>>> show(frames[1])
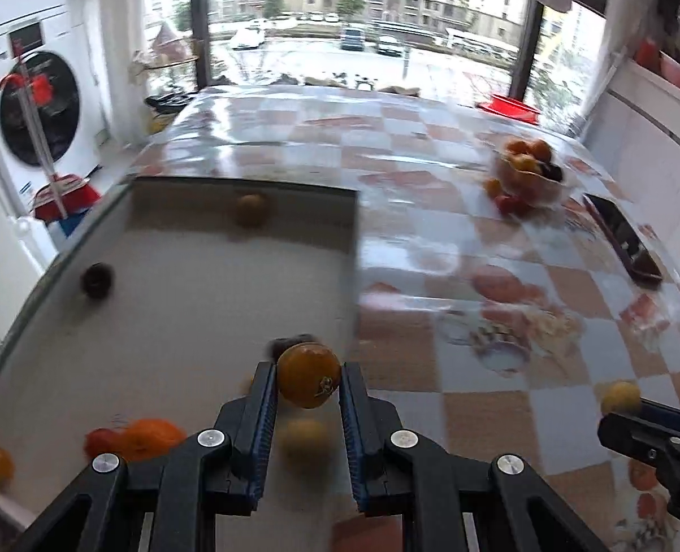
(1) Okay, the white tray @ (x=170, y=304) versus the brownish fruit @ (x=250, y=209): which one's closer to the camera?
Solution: The white tray
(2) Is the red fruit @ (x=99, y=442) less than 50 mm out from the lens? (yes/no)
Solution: No
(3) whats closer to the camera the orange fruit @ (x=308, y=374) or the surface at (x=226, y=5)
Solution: The orange fruit @ (x=308, y=374)
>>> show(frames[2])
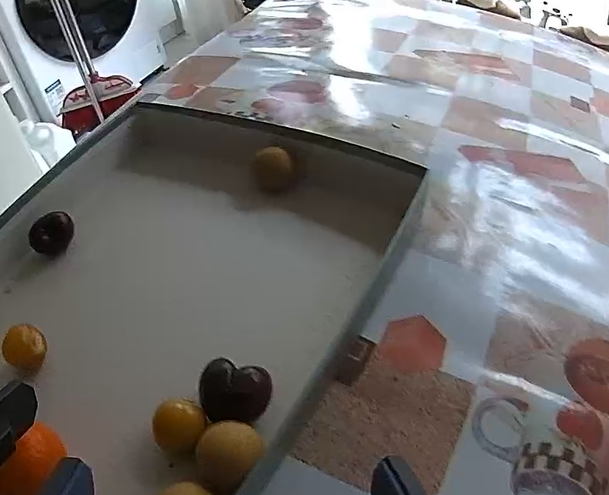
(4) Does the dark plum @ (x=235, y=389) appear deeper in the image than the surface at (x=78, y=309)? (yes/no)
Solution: No
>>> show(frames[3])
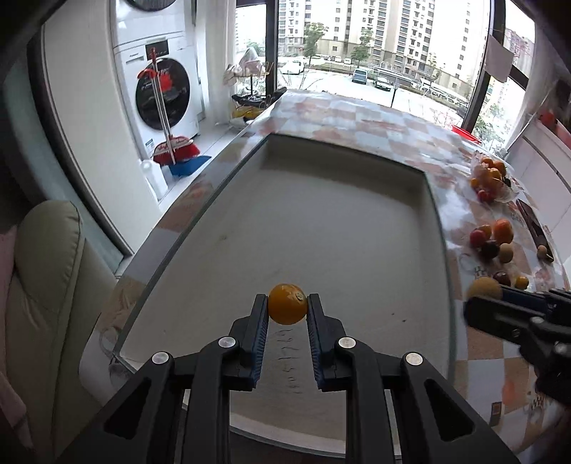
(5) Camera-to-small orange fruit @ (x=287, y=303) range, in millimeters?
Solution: 111 mm
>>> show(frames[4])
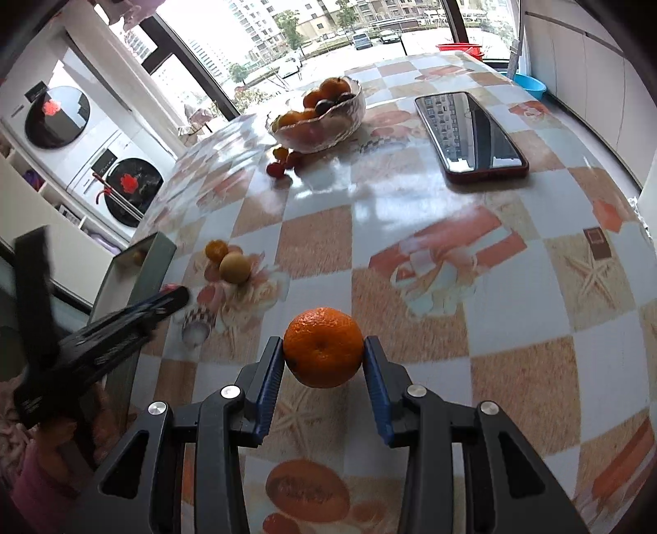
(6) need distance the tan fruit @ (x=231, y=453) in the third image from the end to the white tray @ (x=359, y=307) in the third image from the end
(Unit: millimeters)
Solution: 75 mm
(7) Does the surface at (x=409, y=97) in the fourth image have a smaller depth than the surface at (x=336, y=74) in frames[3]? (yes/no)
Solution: Yes
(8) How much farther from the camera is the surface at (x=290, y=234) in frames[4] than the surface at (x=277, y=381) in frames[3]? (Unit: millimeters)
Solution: 84 mm
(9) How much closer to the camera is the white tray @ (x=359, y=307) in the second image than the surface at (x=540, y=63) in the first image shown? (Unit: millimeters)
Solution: 1449 mm
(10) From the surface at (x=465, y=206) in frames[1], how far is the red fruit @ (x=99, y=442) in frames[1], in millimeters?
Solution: 364 mm
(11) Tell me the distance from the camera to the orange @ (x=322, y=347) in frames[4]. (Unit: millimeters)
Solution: 104 mm
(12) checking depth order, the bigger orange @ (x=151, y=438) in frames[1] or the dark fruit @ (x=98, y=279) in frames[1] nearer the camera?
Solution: The bigger orange
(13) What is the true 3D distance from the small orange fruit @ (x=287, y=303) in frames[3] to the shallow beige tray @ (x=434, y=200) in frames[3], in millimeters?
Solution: 192 mm
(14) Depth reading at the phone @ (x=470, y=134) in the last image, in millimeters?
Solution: 167 mm
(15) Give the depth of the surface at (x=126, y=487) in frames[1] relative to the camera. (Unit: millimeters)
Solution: 56 mm
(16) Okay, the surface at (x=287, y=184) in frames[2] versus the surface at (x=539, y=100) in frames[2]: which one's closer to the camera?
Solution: The surface at (x=287, y=184) in frames[2]
